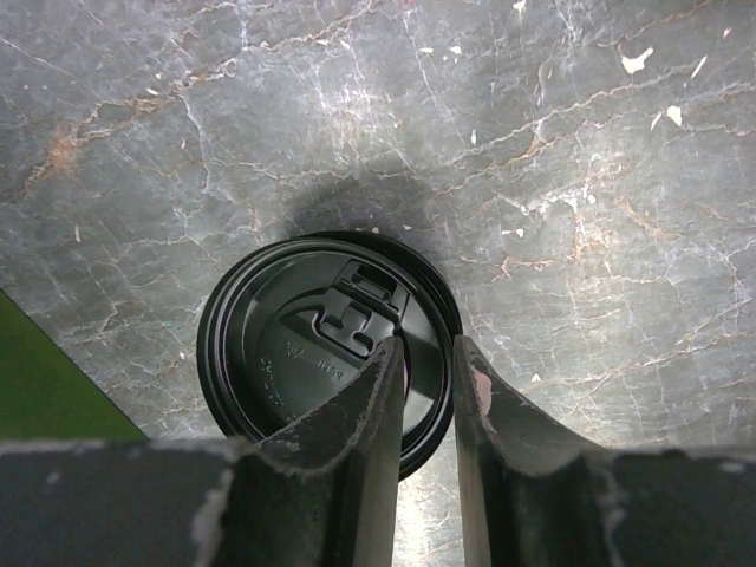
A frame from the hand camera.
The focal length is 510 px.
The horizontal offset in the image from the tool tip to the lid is 1.5 inches to the left.
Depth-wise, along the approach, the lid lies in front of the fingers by 1.2 inches.
